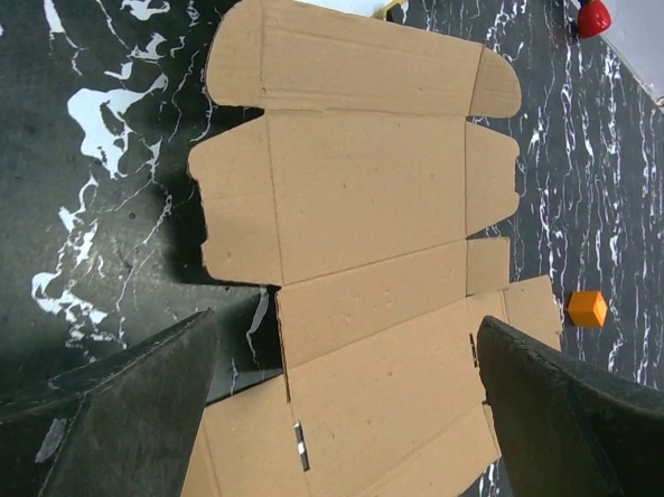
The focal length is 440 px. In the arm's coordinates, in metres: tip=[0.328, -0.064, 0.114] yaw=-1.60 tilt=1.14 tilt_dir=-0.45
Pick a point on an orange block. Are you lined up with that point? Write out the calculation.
Orange block: pixel (588, 307)
Going straight down, the gripper lands at: (217, 323)
Gap right in the image ≈ 0.402 m
Gap up in the image ≈ 0.015 m
Image right, in the arm's axes = (cos(yaw), sin(yaw)) = (cos(-1.60), sin(-1.60)) = (-0.029, -1.000)
Image up, in the arm's axes = (-sin(yaw), cos(yaw)) = (1.000, -0.029)
Move = gap right * image right + gap up * image up = 0.402 * (-0.029, -1.000) + 0.015 * (1.000, -0.029) = (0.003, -0.402) m
New position = tip + move = (0.328, -0.064) + (0.003, -0.402) = (0.331, -0.466) m
Distance to move = sqrt(0.003^2 + (-0.402)^2) = 0.402 m
Lined up (within 0.02 m)? 0.402 >= 0.02, so no
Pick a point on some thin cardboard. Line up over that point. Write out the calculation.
Thin cardboard: pixel (344, 198)
Going straight down, the gripper lands at: (217, 323)
Gap right in the image ≈ 0.063 m
Gap up in the image ≈ 0.072 m
Image right, in the arm's axes = (cos(yaw), sin(yaw)) = (cos(-1.60), sin(-1.60)) = (-0.029, -1.000)
Image up, in the arm's axes = (-sin(yaw), cos(yaw)) = (1.000, -0.029)
Move = gap right * image right + gap up * image up = 0.063 * (-0.029, -1.000) + 0.072 * (1.000, -0.029) = (0.070, -0.065) m
New position = tip + move = (0.328, -0.064) + (0.070, -0.065) = (0.398, -0.129) m
Distance to move = sqrt(0.070^2 + (-0.065)^2) = 0.096 m
Lined up already (within 0.02 m)? 0.096 >= 0.02, so no
